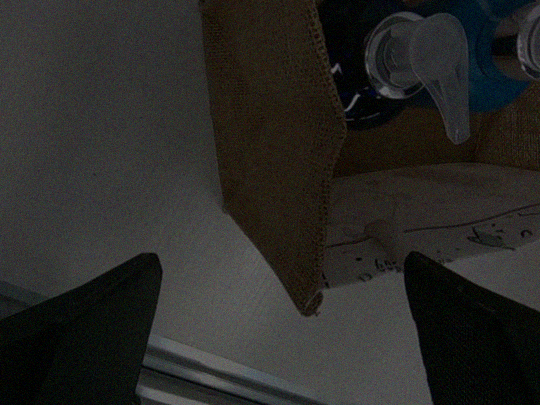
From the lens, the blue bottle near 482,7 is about 16.6 cm away.
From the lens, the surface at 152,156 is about 28.5 cm away.
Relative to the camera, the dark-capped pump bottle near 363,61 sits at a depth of 14.5 cm.
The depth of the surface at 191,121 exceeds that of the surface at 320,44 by 14.9 cm.
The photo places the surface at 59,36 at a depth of 25.4 cm.
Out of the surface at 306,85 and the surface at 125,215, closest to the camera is the surface at 306,85.
